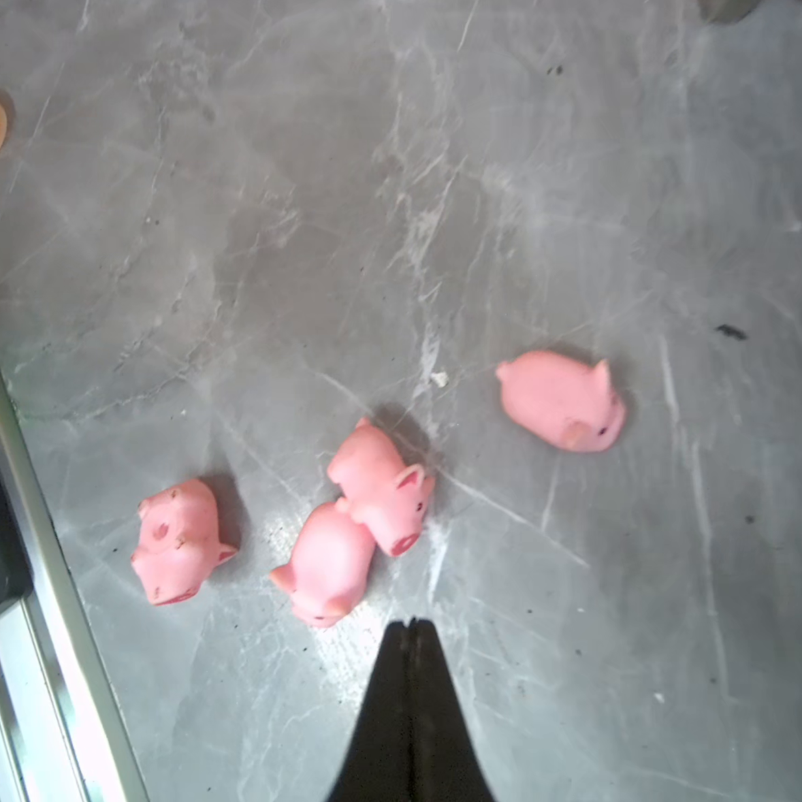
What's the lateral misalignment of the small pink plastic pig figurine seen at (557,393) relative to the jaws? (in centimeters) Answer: 5.6 to the right
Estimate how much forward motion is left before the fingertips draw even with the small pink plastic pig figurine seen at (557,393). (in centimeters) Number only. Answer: 8.5
